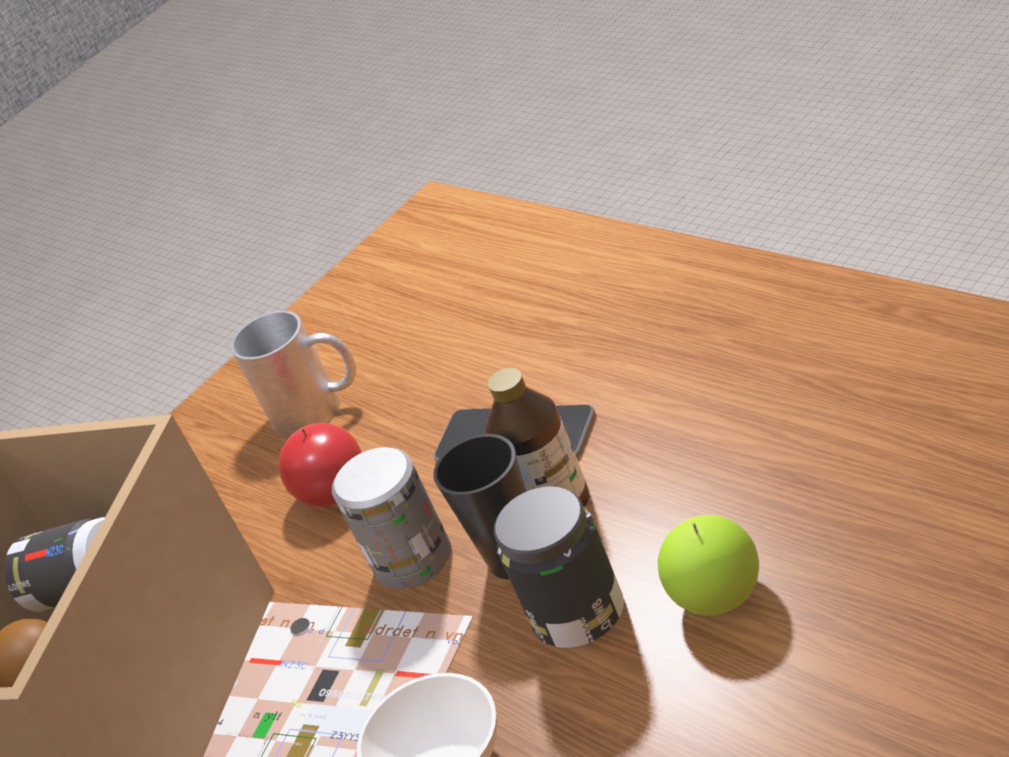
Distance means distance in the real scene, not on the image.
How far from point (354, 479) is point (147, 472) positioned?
180 millimetres

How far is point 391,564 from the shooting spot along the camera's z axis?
1470 millimetres

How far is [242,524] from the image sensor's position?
163.8 centimetres

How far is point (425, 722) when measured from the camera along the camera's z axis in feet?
4.42

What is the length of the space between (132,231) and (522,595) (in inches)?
110.01

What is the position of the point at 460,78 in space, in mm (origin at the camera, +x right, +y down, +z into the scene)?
(-105, -712, 4012)

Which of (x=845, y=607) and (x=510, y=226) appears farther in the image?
(x=510, y=226)

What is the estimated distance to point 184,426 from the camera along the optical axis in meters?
1.80

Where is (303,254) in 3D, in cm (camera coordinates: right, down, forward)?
(-43.1, -26.6, 361.9)

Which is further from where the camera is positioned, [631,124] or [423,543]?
[631,124]

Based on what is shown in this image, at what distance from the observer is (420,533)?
1.46 meters

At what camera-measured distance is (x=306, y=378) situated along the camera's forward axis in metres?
1.69

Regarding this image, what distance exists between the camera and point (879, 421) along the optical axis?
4.803 ft

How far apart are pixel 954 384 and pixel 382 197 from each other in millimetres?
2358

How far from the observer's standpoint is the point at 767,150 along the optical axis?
11.000ft

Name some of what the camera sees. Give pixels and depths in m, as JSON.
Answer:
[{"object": "jar", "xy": [558, 567], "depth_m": 1.314}, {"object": "bottle", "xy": [534, 434], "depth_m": 1.434}]

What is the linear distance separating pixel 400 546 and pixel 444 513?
0.349 feet

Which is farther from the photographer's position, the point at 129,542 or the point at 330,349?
the point at 330,349
